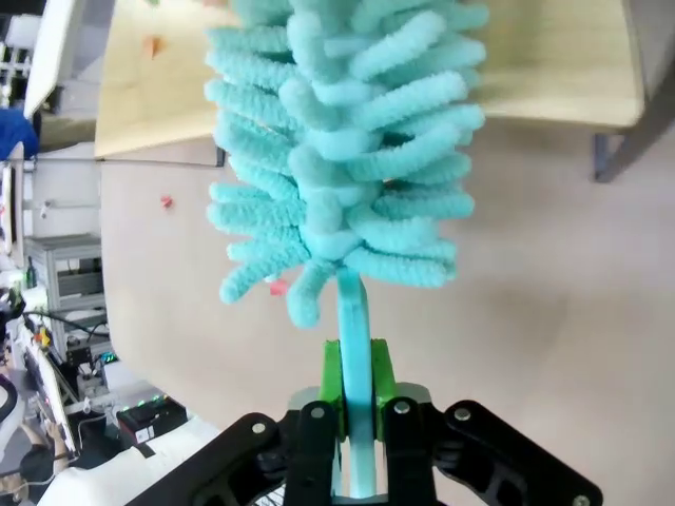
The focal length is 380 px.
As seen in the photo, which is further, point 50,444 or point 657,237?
point 50,444

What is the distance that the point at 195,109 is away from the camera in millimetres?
200

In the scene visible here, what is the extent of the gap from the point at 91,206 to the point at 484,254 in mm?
3137

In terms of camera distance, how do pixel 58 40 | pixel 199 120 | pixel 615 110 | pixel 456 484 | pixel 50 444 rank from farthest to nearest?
pixel 50 444 > pixel 58 40 > pixel 456 484 > pixel 199 120 > pixel 615 110

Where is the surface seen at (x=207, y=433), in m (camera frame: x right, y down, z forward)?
(-0.262, 0.345, 0.676)

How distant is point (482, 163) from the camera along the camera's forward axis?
0.271 meters

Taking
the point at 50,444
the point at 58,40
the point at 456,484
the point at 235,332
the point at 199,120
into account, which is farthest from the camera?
the point at 50,444

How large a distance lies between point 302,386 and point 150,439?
1.836 m

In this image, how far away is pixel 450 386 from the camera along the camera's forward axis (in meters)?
0.306

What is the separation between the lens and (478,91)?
11.7cm

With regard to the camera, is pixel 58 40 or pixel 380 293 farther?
pixel 58 40

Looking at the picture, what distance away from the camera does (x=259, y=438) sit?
4.04 inches

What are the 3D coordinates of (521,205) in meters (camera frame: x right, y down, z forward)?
(0.137, -0.042, 0.258)

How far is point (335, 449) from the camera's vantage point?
0.312 feet

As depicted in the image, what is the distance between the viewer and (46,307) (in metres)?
1.533

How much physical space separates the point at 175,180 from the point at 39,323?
5.796 ft

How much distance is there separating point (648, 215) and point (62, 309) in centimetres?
217.5

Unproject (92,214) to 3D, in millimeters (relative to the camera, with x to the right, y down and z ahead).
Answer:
(-2017, -385, 2652)

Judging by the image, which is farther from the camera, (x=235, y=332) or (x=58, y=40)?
(x=58, y=40)

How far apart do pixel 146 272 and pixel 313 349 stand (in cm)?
35.3

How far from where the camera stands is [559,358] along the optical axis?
25.1 centimetres

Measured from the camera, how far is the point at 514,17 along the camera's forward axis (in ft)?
0.339

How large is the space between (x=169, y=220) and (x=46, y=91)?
1.147 meters
